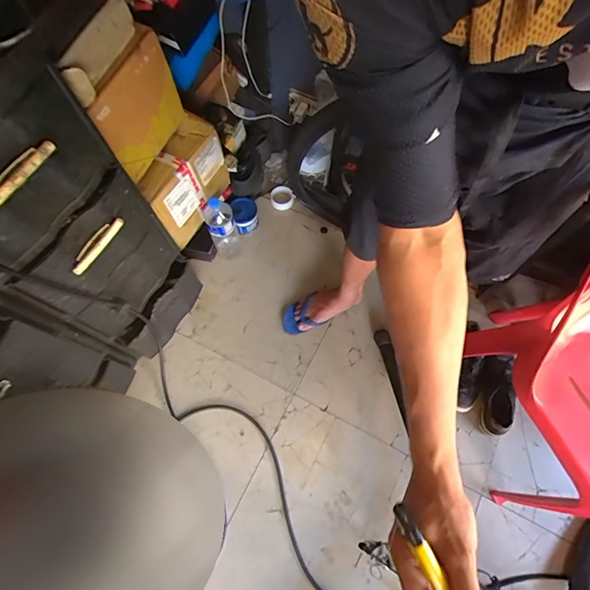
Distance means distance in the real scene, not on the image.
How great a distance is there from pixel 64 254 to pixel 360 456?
0.926 metres

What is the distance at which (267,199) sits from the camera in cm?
143.2

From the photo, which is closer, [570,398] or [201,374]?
[570,398]

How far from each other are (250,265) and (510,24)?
1.164 m

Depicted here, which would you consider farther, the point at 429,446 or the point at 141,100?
the point at 141,100

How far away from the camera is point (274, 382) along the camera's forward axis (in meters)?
1.196

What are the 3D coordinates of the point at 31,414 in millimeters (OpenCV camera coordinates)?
(-521, 236, 741)

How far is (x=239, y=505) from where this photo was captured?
1058mm

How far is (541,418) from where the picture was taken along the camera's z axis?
2.445ft

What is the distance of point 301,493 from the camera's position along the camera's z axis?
107.2cm

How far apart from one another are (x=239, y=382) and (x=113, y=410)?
0.384 metres

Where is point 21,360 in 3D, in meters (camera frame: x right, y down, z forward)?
(-0.513, 0.123, 0.703)

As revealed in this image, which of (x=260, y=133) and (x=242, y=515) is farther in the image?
(x=260, y=133)

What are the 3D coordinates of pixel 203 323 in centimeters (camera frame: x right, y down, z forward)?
(-30.8, 9.7, 126.1)

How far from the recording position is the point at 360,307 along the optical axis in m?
1.254

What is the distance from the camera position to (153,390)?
121.6cm

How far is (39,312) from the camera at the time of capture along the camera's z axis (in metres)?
0.750

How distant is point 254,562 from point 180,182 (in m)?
1.025

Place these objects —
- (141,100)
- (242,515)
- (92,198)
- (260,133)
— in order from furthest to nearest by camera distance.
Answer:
(260,133) > (242,515) > (141,100) > (92,198)

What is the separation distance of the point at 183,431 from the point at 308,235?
0.785 metres

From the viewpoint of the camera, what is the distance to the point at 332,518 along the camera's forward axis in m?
1.049

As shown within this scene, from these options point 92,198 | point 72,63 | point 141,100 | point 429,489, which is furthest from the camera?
point 141,100

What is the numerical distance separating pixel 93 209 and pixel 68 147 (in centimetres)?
13.7
